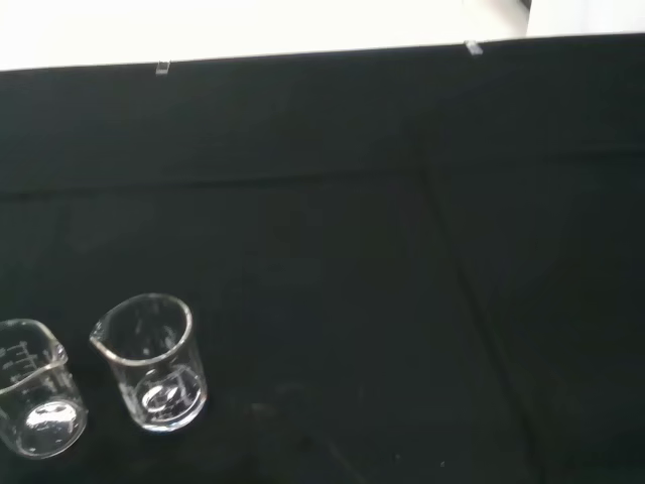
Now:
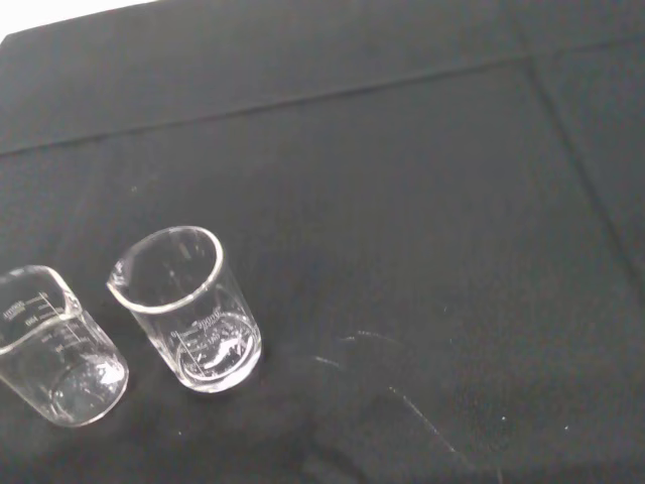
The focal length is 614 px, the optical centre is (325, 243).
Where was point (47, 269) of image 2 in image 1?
[36, 323]
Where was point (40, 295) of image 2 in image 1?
[20, 344]
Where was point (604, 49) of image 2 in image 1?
[480, 168]
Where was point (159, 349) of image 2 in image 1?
[127, 394]
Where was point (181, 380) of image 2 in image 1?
[139, 421]
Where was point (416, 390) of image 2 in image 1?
[333, 433]
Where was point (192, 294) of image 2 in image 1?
[166, 353]
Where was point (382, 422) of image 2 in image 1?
[306, 458]
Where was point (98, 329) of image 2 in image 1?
[69, 375]
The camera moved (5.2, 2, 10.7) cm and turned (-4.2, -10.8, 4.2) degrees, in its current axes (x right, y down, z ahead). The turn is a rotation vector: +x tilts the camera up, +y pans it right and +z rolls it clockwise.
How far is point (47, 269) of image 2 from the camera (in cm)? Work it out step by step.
Match in image 1: (36, 323)
Lens distortion: small
Without the rotation = (36, 323) rotated by (4.2, 10.8, -4.2) degrees = (173, 289)
Shift in x = 173 - 47 = 126 px
Pixels from centre = 173 - 325 = -152 px
Depth = (focal length * move right - pixels from centre * move ahead) / shift = (614 * 5.2 - (-152) * 10.7) / 126 = (3192.8 - (-1626.4)) / 126 = 4819.2 / 126 = 38.2 cm
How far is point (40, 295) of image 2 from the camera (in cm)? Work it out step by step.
Match in image 1: (20, 344)
Lens distortion: small
Without the rotation = (20, 344) rotated by (4.2, 10.8, -4.2) degrees = (161, 309)
Shift in x = 161 - 40 = 121 px
Pixels from centre = 161 - 325 = -164 px
Depth = (focal length * move right - pixels from centre * move ahead) / shift = (614 * 5.2 - (-164) * 10.7) / 121 = (3192.8 - (-1754.8)) / 121 = 4947.6 / 121 = 40.9 cm
